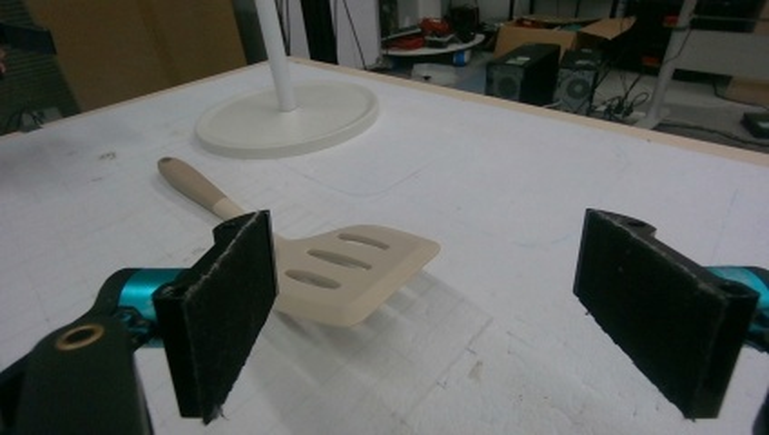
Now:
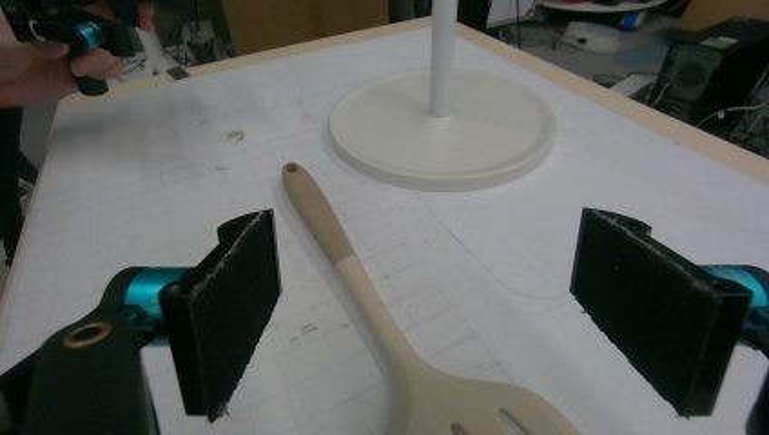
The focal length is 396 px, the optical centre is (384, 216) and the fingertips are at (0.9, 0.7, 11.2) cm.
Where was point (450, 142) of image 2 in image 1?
[299, 124]
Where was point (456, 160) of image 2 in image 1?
[304, 132]
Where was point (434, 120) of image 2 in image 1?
[284, 114]
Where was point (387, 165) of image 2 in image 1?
[250, 145]
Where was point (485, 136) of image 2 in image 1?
[325, 116]
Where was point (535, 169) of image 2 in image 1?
[367, 130]
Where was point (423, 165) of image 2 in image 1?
[278, 140]
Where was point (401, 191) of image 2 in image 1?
[264, 161]
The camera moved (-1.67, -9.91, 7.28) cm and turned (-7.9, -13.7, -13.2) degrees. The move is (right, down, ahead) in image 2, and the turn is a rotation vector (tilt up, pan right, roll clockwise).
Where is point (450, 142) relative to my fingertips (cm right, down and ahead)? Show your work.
In image 1: (299, 124)
Lens distortion: small
Without the rotation = (299, 124) rotated by (7.9, 13.7, 13.2) degrees = (423, 60)
Disparity in y = 60 - 142 = -82 px
Pixels from centre = 60 - 216 = -156 px
Depth = (focal length * move down - pixels from centre * move ahead) / disparity = (396 * (-9.91) - (-156) * 7.28) / (-82) = (-3924.36 - (-1135.68)) / (-82) = -2788.68 / (-82) = 34.0 cm
Right of the camera = (x - centre x) * depth / focal length = (450 - 384) * 34.0 / 396 = 5.7 cm
Down from the camera = (y - centre y) * depth / focal length = (142 - 216) * 34.0 / 396 = -6.4 cm
Offset = (right, down, depth) - fingertips = (5.7, -6.4, 34.0) - (0.9, 0.7, 11.2) = (4.8, -7.1, 22.8) cm
Would closing now pinch that exact spot? no
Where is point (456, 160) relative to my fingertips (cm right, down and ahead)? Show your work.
In image 1: (304, 132)
Lens distortion: small
Without the rotation = (304, 132) rotated by (7.9, 13.7, 13.2) degrees = (426, 69)
Disparity in y = 69 - 160 = -91 px
Pixels from centre = 69 - 216 = -147 px
Depth = (focal length * move down - pixels from centre * move ahead) / disparity = (396 * (-9.91) - (-147) * 7.28) / (-91) = (-3924.36 - (-1070.16)) / (-91) = -2854.2 / (-91) = 31.4 cm
Right of the camera = (x - centre x) * depth / focal length = (456 - 384) * 31.4 / 396 = 5.7 cm
Down from the camera = (y - centre y) * depth / focal length = (160 - 216) * 31.4 / 396 = -4.4 cm
Offset = (right, down, depth) - fingertips = (5.7, -4.4, 31.4) - (0.9, 0.7, 11.2) = (4.8, -5.1, 20.2) cm
Would closing now pinch that exact spot? no
